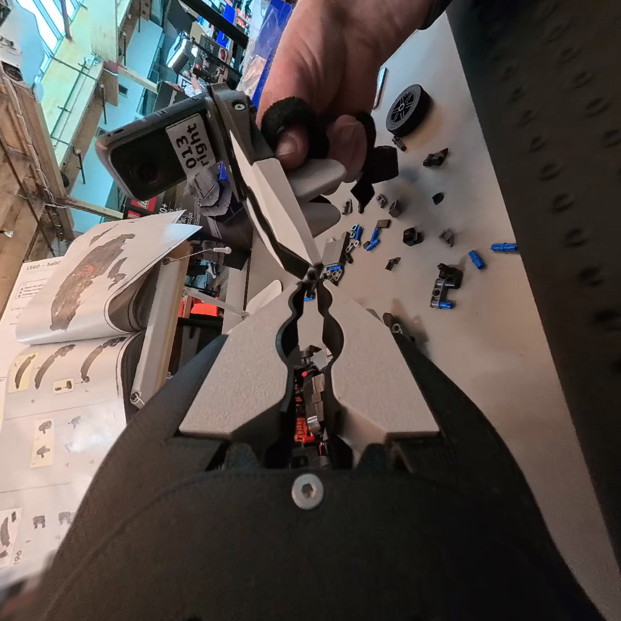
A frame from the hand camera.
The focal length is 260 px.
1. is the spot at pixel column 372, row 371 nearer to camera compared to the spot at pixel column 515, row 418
yes
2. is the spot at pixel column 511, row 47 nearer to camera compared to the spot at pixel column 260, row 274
yes
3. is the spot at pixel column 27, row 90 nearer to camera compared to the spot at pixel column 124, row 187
no
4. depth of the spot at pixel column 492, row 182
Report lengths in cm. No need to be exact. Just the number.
19
